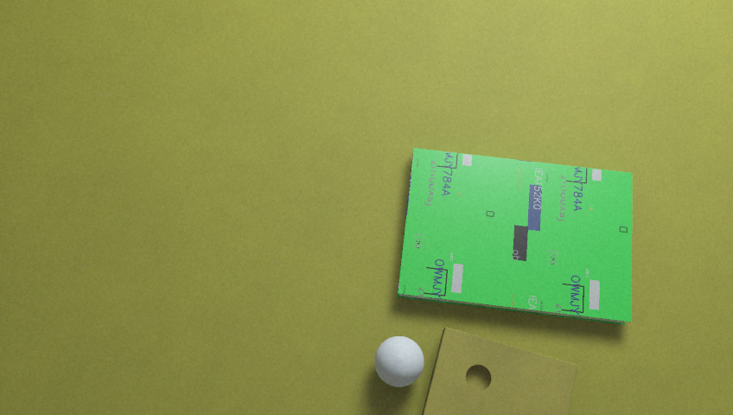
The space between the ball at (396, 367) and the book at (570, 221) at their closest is 0.04 meters.
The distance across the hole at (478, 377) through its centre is 0.02 meters.
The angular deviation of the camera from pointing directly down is 18 deg.
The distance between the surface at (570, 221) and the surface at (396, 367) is 0.21 meters.
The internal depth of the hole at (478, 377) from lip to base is 0.01 meters.
